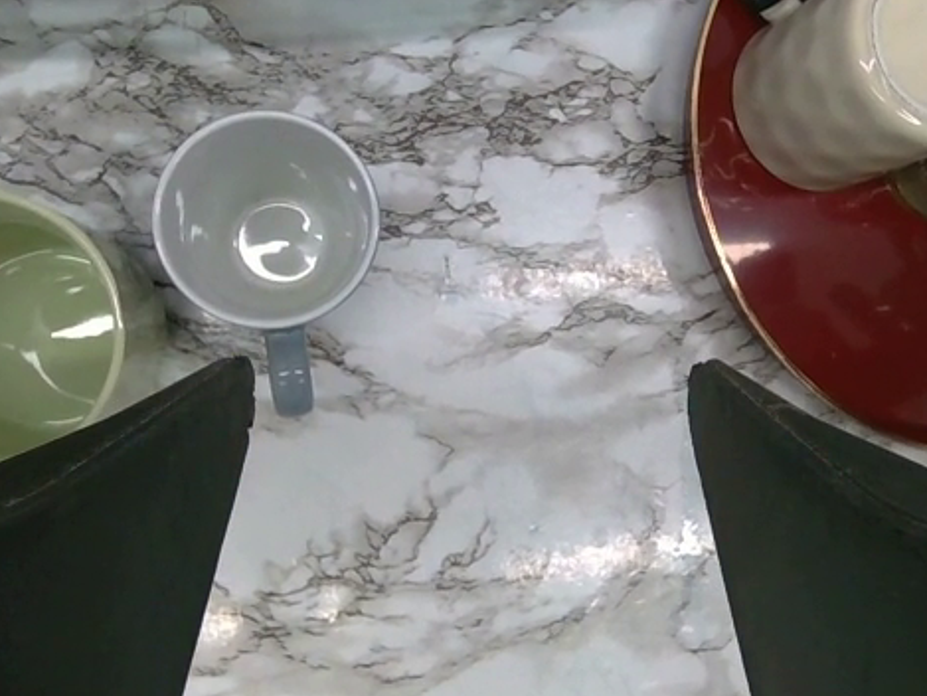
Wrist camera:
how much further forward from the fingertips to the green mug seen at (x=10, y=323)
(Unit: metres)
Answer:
approx. 0.096 metres
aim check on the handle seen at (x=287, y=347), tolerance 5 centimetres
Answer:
no
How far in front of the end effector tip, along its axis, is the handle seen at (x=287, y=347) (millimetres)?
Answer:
approx. 68 millimetres
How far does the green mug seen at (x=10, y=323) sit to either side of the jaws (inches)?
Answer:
7.2 inches left
